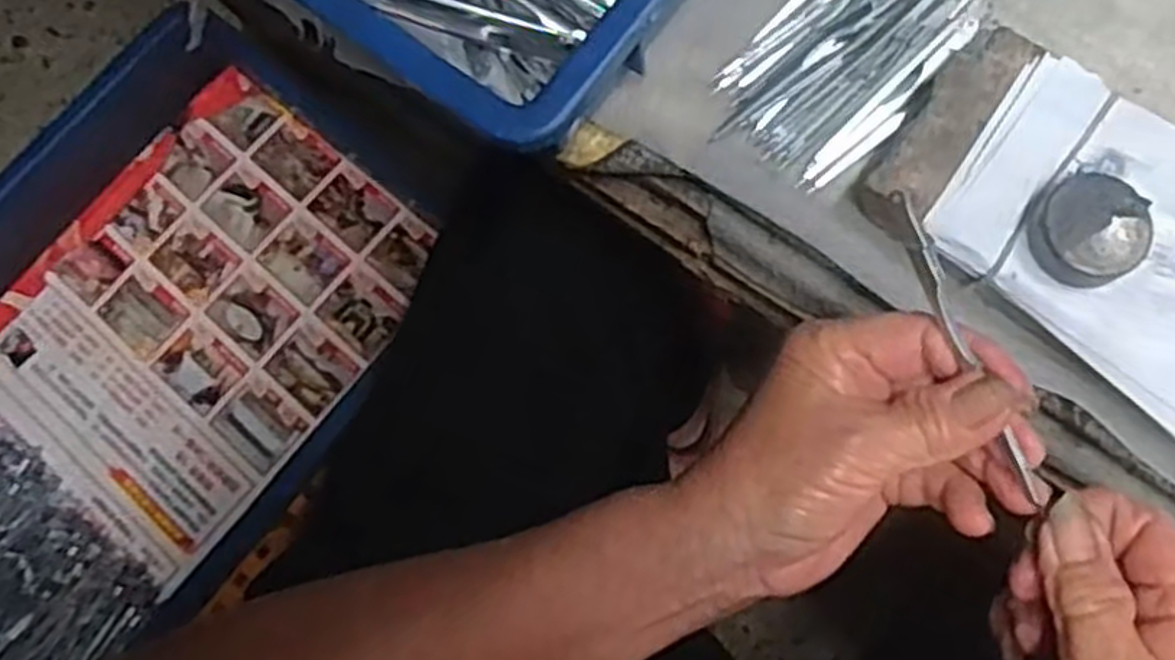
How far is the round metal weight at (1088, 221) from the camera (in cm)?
36.9
